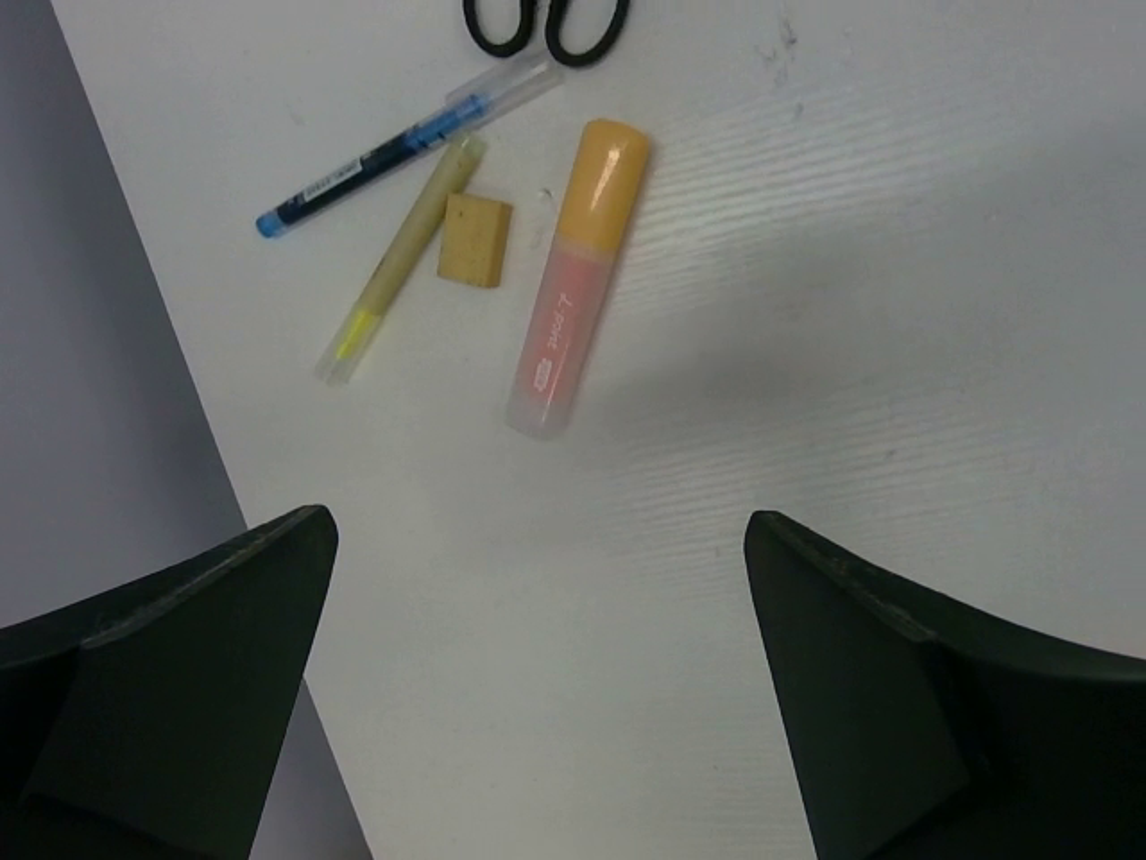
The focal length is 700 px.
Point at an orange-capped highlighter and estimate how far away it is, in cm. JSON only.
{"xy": [611, 165], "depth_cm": 23.8}
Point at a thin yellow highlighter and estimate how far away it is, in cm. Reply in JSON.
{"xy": [459, 162], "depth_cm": 26.2}
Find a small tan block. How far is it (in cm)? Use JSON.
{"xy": [475, 237], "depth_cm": 26.3}
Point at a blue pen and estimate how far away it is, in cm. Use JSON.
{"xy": [514, 81], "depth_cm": 25.5}
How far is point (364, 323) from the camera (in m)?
0.292
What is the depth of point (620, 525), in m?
0.289
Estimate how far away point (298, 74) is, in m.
0.278
